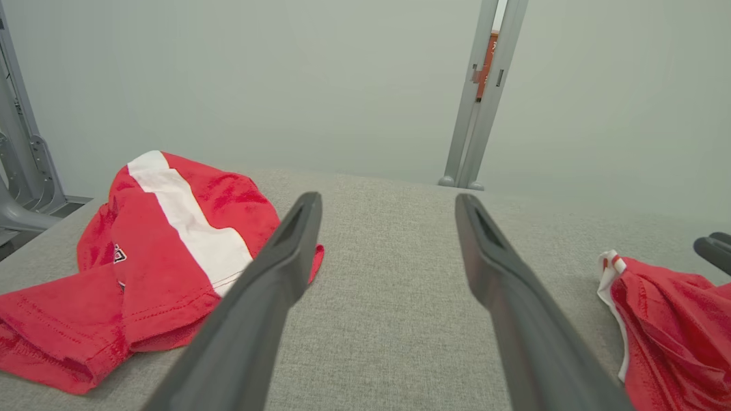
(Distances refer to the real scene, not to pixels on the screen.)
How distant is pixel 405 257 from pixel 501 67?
527 millimetres

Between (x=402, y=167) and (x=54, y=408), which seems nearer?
(x=54, y=408)

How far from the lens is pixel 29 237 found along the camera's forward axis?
756 millimetres

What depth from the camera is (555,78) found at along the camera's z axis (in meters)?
0.657

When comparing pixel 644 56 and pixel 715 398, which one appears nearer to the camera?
pixel 715 398

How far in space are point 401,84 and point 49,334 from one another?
64.9 centimetres

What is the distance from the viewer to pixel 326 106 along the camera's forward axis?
72.3 centimetres

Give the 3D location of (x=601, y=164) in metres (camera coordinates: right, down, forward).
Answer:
(0.551, -0.096, 0.747)

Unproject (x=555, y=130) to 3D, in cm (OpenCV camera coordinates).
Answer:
(42.0, -16.6, 71.2)

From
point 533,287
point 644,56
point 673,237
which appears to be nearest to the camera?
point 533,287

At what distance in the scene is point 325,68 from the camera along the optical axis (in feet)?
2.237

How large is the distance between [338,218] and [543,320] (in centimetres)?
30.7

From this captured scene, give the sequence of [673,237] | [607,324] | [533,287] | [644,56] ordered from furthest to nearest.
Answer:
[644,56] → [673,237] → [607,324] → [533,287]

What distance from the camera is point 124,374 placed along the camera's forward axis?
0.211m

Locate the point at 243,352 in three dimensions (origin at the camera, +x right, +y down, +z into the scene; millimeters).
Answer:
(-23, 27, 64)

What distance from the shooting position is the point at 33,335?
203mm

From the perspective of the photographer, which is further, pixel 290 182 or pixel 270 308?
pixel 290 182

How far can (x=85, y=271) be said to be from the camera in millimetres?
245

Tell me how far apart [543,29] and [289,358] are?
70.8 centimetres

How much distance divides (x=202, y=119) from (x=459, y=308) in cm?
70.8

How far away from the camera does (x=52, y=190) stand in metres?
0.832

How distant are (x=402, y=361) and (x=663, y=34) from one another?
2.647ft

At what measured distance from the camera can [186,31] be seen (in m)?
0.657
